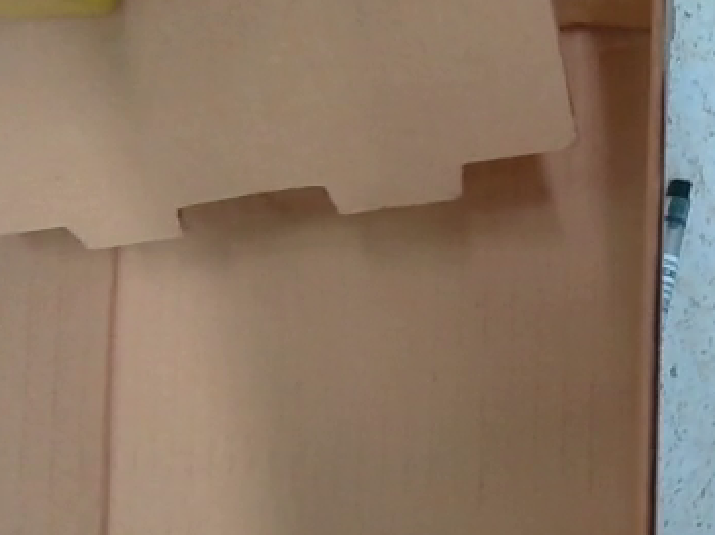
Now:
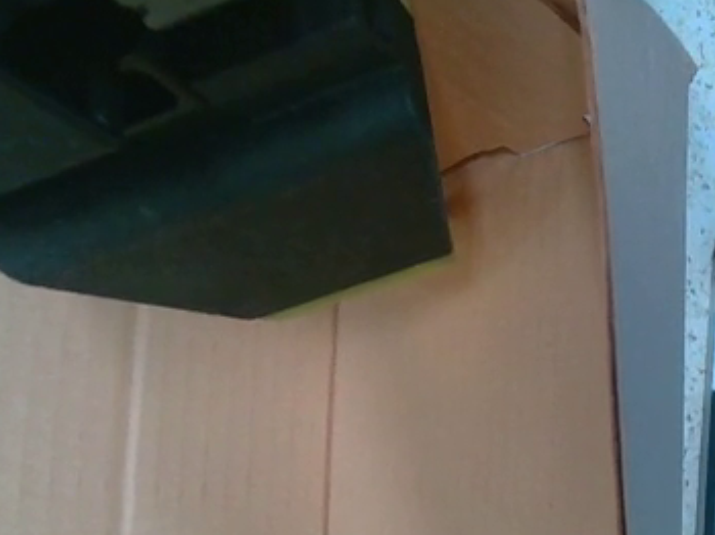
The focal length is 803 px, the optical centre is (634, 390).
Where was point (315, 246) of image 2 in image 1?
moved
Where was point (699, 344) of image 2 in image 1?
hidden
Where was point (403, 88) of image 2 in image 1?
moved
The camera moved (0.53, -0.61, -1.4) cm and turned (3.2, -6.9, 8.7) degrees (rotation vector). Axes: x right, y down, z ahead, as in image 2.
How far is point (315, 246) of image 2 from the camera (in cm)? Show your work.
In image 1: it moved, so can't triangulate
Depth ≈ 11.0 cm
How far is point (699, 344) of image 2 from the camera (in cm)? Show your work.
In image 1: hidden, so can't triangulate
Depth ≈ 26.7 cm
